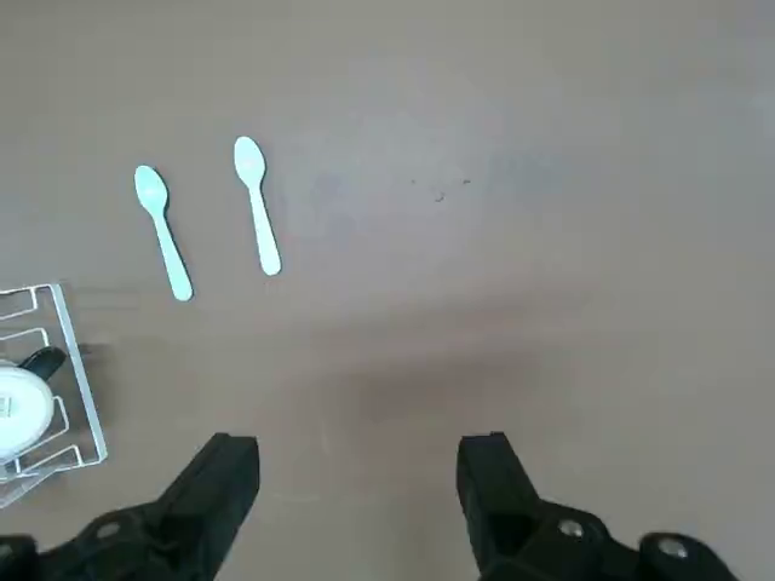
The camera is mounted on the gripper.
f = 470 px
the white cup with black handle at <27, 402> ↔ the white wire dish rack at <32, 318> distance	15.0 cm
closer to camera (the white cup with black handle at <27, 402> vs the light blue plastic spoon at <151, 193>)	the white cup with black handle
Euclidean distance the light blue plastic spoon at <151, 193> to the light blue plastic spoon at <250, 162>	11.9 cm
